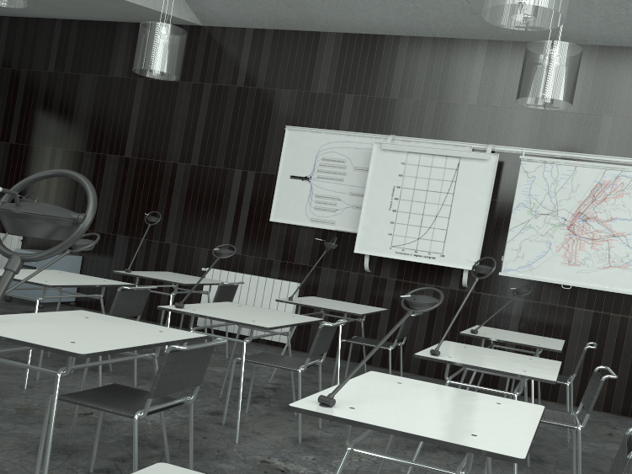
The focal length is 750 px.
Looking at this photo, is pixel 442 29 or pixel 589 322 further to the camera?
pixel 442 29

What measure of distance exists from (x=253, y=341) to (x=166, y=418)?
3429 mm

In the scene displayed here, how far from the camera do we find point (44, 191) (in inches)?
344

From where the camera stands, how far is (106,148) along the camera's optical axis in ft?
27.9

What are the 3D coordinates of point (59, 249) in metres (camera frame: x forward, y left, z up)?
(0.93, 0.32, -0.02)

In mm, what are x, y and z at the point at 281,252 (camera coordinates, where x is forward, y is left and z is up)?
(7674, 354, -166)

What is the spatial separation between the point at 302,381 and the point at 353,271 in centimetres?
170

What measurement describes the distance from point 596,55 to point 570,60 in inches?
90.6

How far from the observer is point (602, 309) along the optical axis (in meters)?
6.59

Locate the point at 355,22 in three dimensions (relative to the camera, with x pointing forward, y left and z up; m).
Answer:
(7.43, -0.39, 2.11)

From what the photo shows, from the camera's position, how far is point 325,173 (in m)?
7.53

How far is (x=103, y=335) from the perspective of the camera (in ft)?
9.77

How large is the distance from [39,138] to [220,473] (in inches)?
253

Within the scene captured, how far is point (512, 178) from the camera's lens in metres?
6.93

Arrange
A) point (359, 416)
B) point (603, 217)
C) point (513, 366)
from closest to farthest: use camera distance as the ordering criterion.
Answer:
point (359, 416), point (513, 366), point (603, 217)

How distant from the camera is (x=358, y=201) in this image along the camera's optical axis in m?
7.39

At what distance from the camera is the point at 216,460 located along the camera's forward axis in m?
3.68

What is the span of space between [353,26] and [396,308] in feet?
9.30

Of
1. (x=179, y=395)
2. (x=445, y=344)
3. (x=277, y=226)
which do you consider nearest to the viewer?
(x=445, y=344)

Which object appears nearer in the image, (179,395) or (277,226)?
(179,395)

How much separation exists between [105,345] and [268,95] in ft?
17.9

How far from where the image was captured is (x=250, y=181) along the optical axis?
7851 millimetres

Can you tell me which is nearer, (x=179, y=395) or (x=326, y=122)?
(x=179, y=395)
